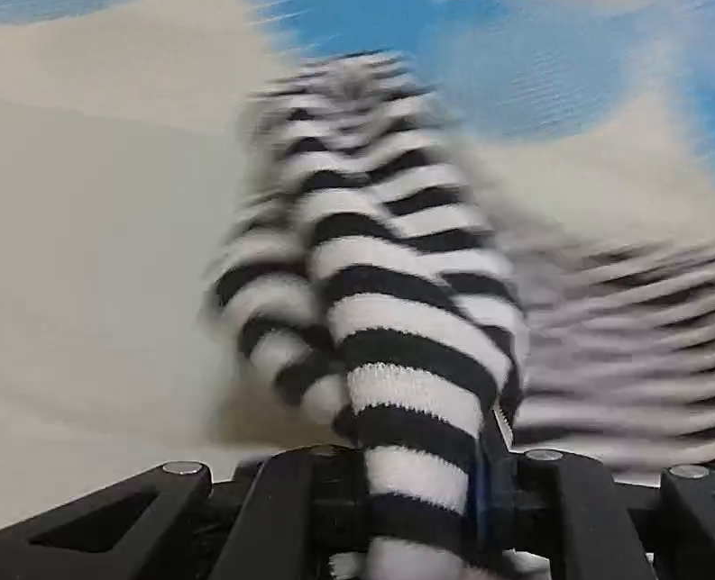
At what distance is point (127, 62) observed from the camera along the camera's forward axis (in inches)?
13.43

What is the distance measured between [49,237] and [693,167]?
378mm

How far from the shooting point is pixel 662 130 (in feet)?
1.315

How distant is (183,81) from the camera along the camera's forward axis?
0.342 m

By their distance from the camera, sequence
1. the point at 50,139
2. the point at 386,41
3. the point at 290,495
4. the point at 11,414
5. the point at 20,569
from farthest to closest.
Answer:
the point at 386,41, the point at 50,139, the point at 11,414, the point at 290,495, the point at 20,569

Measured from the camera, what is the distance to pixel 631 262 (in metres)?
0.347

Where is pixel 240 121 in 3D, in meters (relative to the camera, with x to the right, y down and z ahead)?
(-0.062, -0.086, 0.337)

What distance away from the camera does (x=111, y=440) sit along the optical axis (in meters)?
0.259

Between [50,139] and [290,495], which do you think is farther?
[50,139]

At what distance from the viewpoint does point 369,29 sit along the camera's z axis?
0.385 meters

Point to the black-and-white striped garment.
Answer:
(369, 291)

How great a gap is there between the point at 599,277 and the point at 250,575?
0.302 m

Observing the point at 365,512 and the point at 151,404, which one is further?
the point at 151,404

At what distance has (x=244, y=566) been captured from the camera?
0.073 m

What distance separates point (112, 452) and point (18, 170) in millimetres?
147

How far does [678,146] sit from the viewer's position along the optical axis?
0.397m

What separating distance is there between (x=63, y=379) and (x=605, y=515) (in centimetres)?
24.2

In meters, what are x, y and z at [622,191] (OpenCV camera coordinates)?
(0.153, -0.057, 0.368)
